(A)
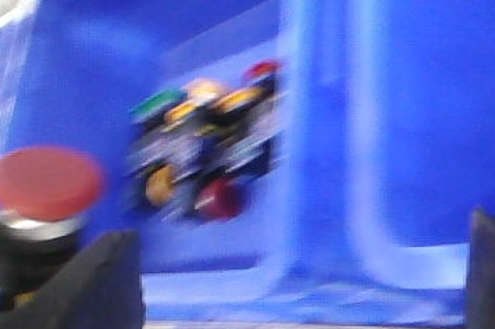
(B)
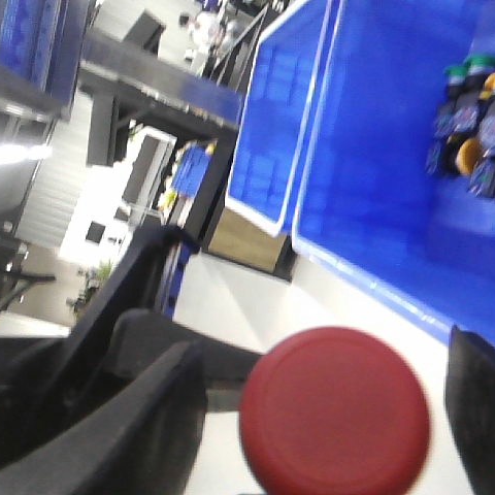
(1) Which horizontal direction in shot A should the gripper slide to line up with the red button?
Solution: Left.
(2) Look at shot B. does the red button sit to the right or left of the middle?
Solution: Right.
